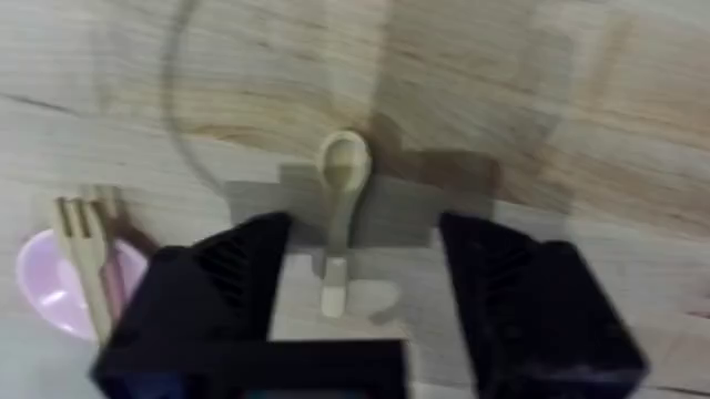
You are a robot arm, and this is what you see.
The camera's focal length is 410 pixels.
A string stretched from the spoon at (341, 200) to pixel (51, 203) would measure 151 millimeters.
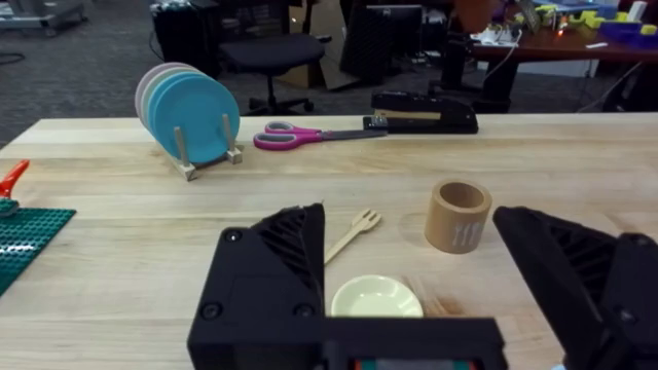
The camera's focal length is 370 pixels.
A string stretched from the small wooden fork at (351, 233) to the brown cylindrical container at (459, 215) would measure 116 millimeters.
